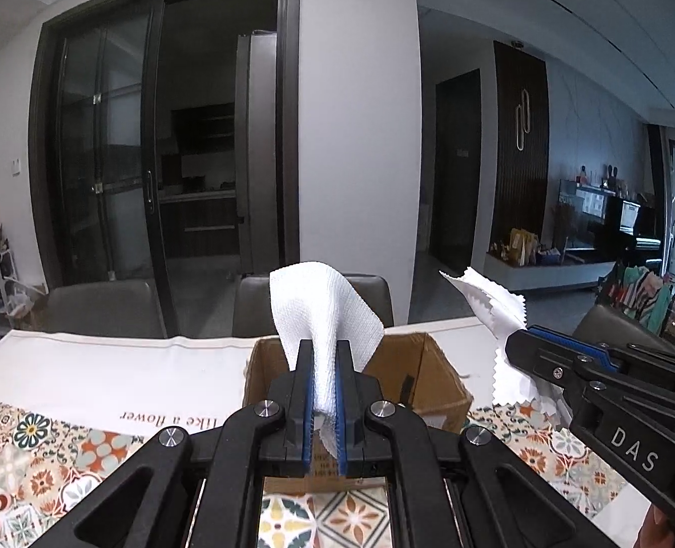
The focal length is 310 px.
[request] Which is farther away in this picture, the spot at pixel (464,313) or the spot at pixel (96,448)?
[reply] The spot at pixel (464,313).
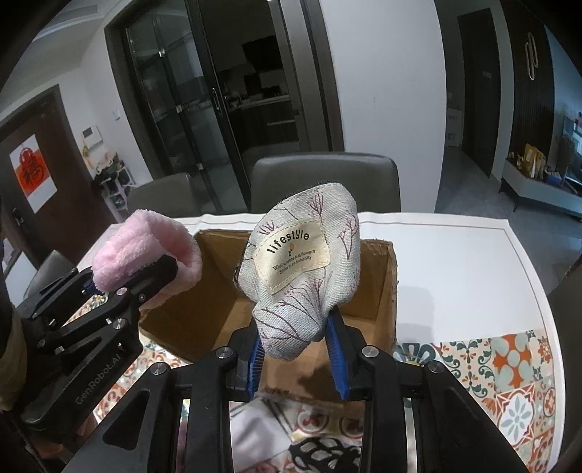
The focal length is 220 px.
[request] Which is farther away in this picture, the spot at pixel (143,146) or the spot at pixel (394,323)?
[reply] The spot at pixel (143,146).
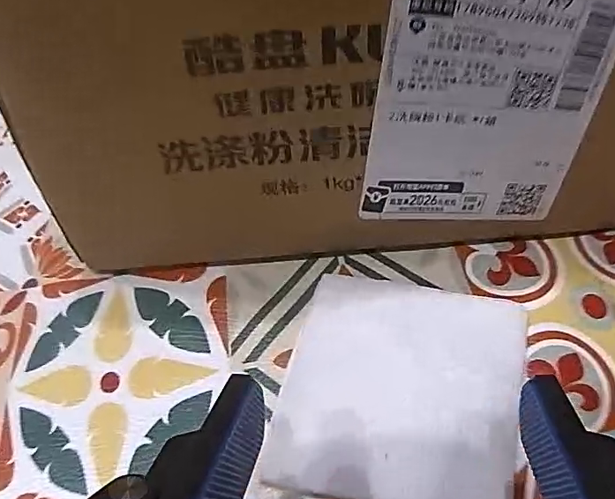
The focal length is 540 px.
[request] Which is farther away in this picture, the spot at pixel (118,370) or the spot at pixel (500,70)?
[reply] The spot at pixel (118,370).
